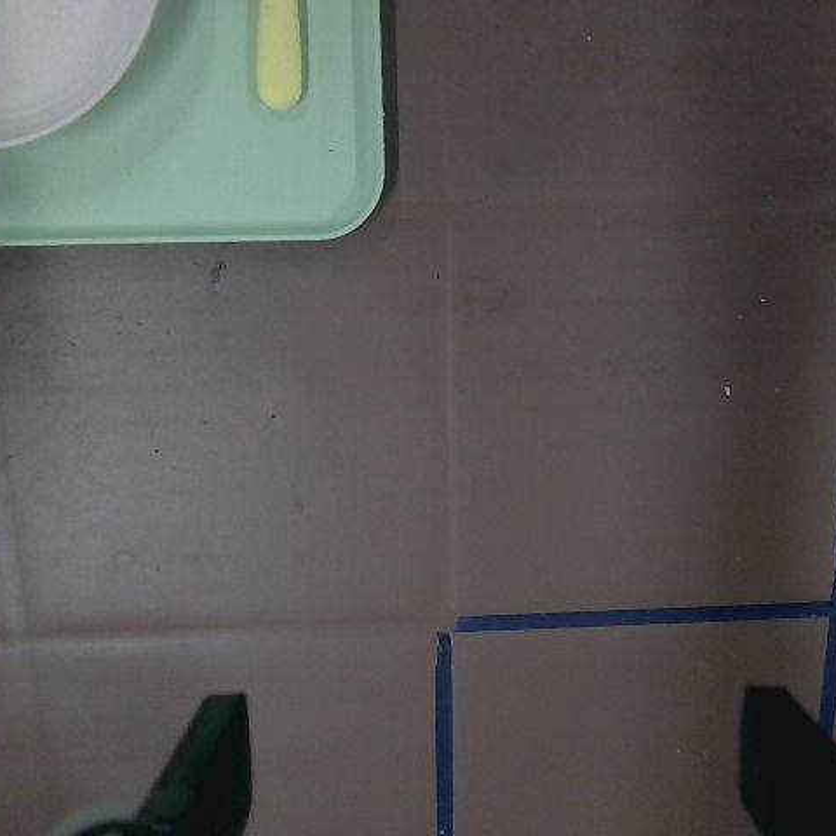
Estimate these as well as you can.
**Question:** Estimate how far from the lens the mint-green tray at (180, 157) is. A rough figure will do.
**Answer:** About 16 inches

**Question:** Would the gripper still be short of the plate at (33, 61) after advancing 20 inches in the direction it points?
**Answer:** No

**Question:** alignment move for the plate at (33, 61)? A rough figure will do.
**Answer:** Left 8 inches and up 8 inches

**Question:** Is the mint-green tray at (180, 157) right of the gripper or left of it?
**Answer:** Left

**Question:** How big a vertical shift, in the gripper's frame, aims the gripper at the mint-green tray at (180, 157)? A rough figure will do.
**Answer:** Up 6 inches

